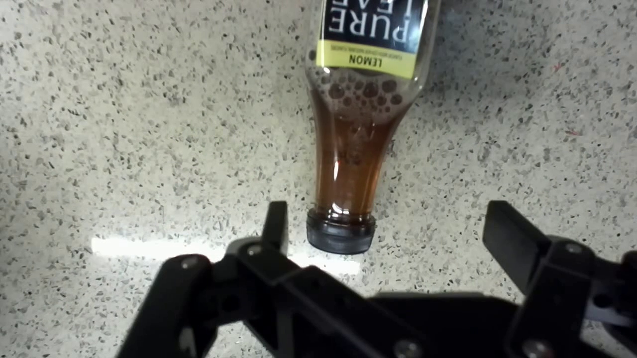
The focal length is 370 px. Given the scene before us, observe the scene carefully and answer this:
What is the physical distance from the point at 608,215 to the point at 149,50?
1.120 feet

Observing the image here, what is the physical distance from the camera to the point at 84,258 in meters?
0.25

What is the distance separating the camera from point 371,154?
0.637 feet

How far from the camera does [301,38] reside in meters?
0.24

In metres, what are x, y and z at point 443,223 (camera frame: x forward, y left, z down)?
(0.262, -0.088, 0.031)

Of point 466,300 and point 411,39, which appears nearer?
point 466,300

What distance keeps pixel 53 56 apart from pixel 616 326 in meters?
0.31

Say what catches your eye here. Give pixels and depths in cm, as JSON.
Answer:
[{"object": "black cap", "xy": [341, 234], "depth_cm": 19.8}]

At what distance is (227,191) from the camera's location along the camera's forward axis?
0.821 ft

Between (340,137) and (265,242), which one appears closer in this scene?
(265,242)

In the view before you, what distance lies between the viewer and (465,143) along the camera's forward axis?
25.5cm

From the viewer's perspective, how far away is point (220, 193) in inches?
9.84

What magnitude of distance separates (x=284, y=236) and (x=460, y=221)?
0.555ft

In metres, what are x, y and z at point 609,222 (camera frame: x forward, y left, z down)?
(0.270, -0.213, 0.032)

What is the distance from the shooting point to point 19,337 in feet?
0.85

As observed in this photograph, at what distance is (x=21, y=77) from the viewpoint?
0.23 metres

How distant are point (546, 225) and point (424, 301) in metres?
0.22

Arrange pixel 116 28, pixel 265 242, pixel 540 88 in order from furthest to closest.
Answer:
pixel 540 88 > pixel 116 28 > pixel 265 242
